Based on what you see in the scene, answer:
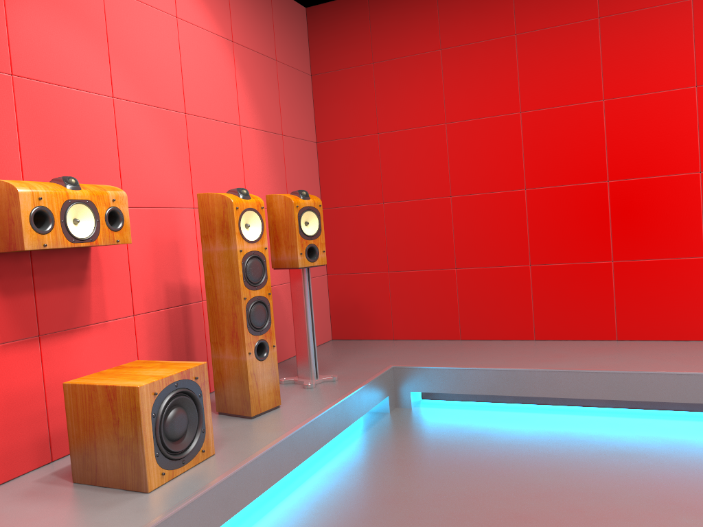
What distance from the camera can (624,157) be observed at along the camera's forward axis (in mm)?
3728

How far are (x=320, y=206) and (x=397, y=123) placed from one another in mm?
1308

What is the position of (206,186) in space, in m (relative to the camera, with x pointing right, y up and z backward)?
(-0.80, 0.42, -3.35)

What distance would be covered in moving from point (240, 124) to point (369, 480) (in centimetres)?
220

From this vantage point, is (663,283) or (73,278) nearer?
(73,278)

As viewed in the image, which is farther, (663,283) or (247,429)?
(663,283)

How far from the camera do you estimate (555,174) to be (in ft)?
12.8

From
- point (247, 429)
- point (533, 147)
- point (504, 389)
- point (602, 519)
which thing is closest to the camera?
point (602, 519)

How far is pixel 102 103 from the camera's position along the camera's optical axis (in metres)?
2.70

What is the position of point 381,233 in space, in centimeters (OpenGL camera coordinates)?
(22, 22, -442)

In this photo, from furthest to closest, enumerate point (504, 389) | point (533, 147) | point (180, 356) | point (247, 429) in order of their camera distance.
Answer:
point (533, 147), point (504, 389), point (180, 356), point (247, 429)

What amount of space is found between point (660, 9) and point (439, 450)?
2.86 meters

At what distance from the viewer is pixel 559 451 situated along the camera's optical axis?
275cm

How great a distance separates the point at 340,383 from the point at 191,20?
6.96ft

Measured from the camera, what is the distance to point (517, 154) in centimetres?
398

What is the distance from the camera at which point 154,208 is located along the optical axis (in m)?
2.97

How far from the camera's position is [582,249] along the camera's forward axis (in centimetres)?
387

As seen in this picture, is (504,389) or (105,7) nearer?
(105,7)

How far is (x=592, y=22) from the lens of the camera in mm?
3744

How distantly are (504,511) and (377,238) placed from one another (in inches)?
98.1

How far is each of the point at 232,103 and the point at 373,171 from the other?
47.8 inches

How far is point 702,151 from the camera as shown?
3556 mm

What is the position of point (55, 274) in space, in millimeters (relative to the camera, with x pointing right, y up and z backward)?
(-1185, -43, -2440)
